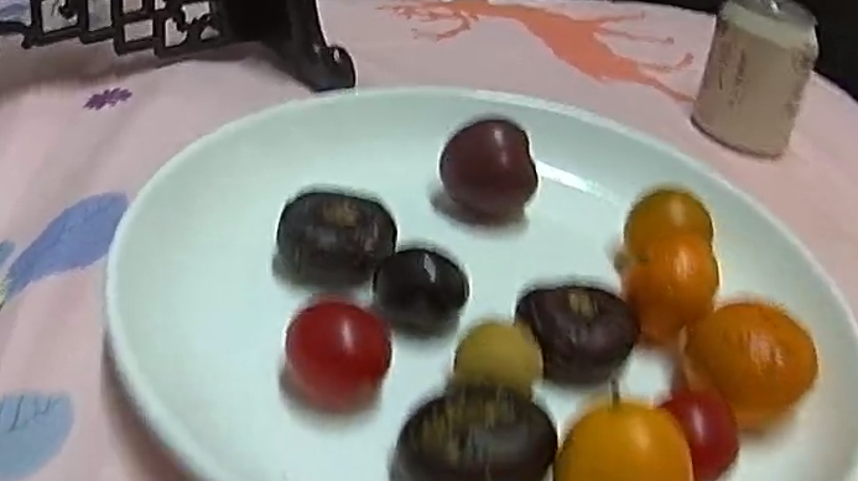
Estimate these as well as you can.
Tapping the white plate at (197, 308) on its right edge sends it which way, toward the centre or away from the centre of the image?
Away from the centre.
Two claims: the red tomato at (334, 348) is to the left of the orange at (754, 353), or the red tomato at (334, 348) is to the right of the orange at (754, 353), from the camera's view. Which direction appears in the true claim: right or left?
Left.
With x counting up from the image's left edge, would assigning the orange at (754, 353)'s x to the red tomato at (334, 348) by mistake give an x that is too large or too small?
Too large.
